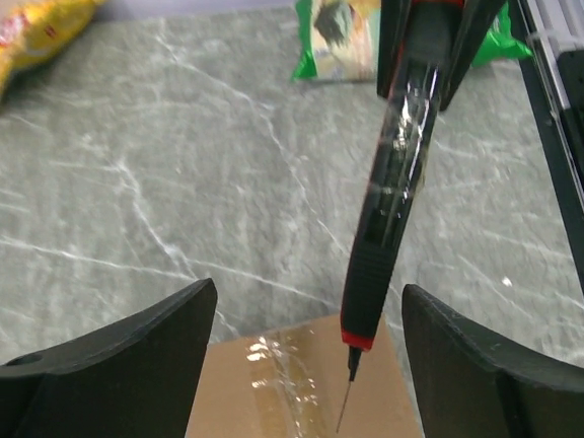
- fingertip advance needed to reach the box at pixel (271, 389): 0.8 in.
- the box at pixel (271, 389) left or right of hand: Left.
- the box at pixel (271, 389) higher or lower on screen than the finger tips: Lower.
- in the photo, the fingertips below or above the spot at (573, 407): Above.
